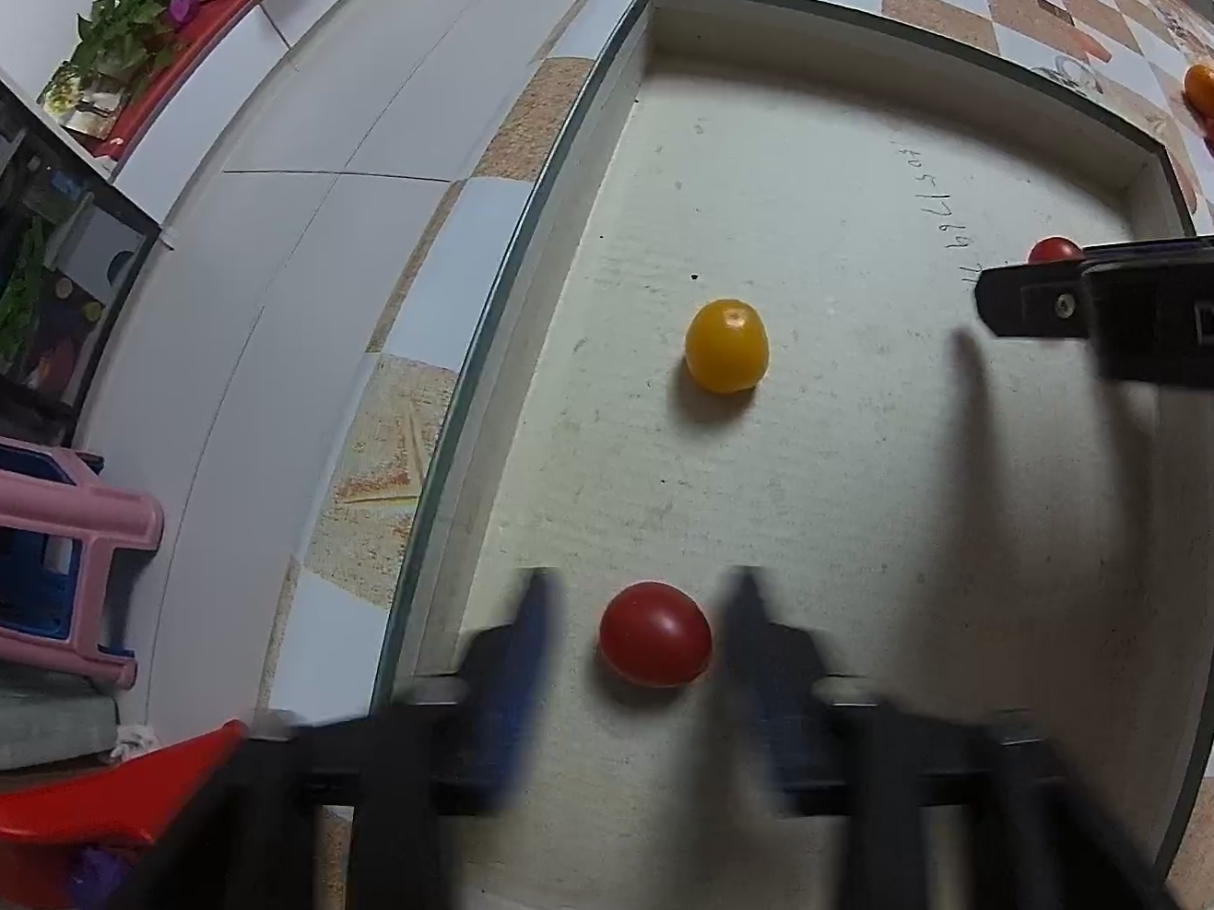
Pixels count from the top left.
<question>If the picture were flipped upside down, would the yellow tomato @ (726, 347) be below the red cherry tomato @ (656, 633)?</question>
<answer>yes</answer>
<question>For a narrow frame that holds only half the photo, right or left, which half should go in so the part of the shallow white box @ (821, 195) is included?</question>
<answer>right</answer>
